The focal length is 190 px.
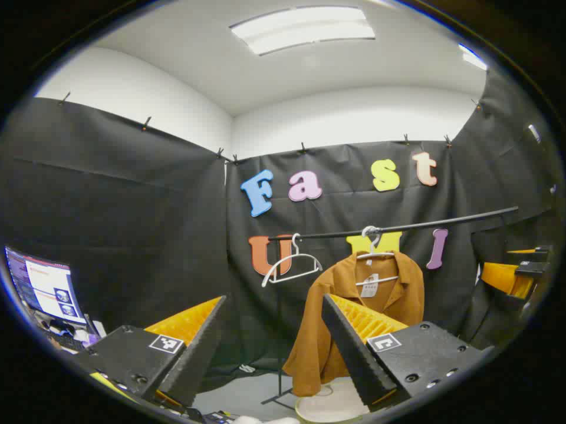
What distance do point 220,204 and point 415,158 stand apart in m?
1.37

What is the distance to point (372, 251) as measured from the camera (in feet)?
1.57

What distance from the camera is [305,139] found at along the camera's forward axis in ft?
5.71

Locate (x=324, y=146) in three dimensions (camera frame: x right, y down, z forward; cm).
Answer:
(28.9, -51.5, 120.8)

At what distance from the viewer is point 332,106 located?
175.2 centimetres

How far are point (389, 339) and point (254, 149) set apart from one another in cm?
209.2

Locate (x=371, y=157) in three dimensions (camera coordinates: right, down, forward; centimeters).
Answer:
(57.8, -40.6, 109.3)

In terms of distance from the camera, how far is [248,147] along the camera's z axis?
6.521 ft

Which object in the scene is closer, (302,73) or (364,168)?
(364,168)

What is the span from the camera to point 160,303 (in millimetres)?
684

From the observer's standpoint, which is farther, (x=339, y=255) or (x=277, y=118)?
(x=277, y=118)

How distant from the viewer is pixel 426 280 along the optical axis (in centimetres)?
80.8

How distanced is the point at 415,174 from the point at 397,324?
48.61 inches

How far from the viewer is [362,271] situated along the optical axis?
18.81 inches

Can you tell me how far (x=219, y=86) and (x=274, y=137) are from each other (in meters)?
1.00

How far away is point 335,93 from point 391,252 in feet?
7.28

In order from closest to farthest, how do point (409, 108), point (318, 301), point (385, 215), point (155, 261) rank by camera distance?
point (318, 301)
point (155, 261)
point (385, 215)
point (409, 108)

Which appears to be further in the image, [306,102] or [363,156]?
[306,102]

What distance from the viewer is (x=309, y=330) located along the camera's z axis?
407 mm

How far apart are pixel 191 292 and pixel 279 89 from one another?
2467 millimetres

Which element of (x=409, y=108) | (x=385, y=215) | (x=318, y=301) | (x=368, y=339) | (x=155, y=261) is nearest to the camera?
(x=368, y=339)

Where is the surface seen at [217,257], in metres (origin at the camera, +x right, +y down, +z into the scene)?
(-0.407, 0.320, 1.099)

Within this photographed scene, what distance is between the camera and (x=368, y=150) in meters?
1.11
